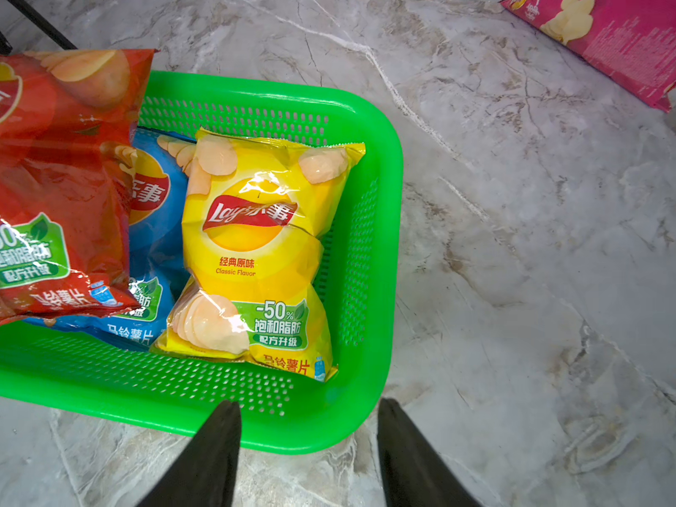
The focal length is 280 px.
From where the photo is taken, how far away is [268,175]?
240 mm

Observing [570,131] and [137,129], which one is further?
[570,131]

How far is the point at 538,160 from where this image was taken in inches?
14.12

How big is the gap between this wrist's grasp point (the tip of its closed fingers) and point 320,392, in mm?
133

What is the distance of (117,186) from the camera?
18.0cm

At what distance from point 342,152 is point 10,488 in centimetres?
42.2

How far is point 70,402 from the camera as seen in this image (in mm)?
179

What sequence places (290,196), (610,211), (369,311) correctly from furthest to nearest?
(610,211) > (290,196) > (369,311)

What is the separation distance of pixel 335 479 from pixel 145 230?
266mm

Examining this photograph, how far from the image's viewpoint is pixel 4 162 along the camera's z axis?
141mm

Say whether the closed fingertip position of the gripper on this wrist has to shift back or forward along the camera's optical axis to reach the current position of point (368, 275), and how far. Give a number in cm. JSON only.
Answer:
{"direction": "forward", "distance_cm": 12.5}

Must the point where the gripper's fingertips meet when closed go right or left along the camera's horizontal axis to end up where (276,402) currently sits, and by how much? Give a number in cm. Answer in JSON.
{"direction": "left", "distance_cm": 3.6}

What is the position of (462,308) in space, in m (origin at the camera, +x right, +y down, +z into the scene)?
(0.124, 0.052, 0.306)

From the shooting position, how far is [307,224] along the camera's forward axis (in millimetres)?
233

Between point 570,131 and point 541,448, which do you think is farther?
point 570,131

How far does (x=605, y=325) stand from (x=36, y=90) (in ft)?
1.65

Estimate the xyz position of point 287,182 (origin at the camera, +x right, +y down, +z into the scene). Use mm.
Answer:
(-44, -57, 240)

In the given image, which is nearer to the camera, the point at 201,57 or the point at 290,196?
the point at 290,196

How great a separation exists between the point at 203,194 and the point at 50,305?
127 millimetres

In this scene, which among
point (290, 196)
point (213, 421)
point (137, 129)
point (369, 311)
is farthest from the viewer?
point (137, 129)

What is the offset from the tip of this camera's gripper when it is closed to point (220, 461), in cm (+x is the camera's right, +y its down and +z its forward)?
(-2.2, 0.2, -2.2)

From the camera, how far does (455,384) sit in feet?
0.94

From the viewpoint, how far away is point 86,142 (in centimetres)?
17.1

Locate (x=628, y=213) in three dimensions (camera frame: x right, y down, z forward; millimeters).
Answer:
(313, -41, 345)

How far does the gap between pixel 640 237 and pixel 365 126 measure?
1.051 feet

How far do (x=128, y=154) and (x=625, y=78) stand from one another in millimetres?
545

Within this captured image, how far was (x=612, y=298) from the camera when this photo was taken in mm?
317
